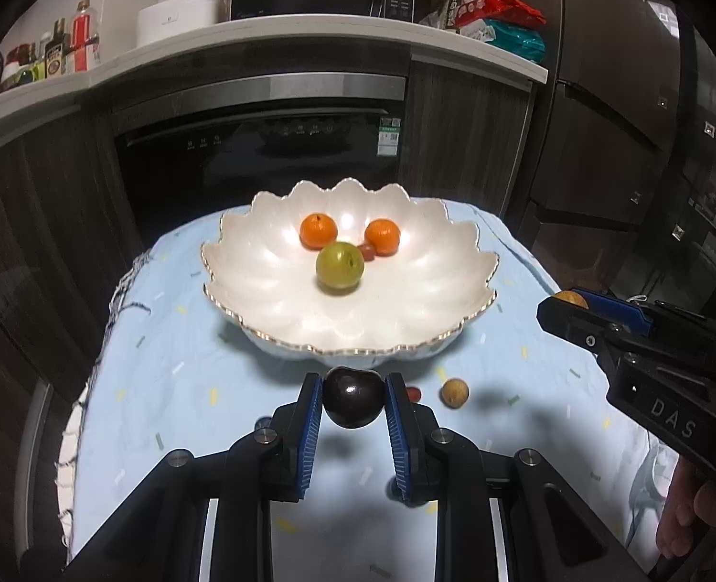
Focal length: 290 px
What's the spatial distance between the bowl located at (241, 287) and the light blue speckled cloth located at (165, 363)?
4.2 inches

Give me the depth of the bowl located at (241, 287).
10.7 inches

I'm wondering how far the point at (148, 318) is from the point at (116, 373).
3.0 inches

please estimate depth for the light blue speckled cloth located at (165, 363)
8.7 inches

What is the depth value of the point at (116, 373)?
7.8 inches

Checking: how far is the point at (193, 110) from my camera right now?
15.7 inches

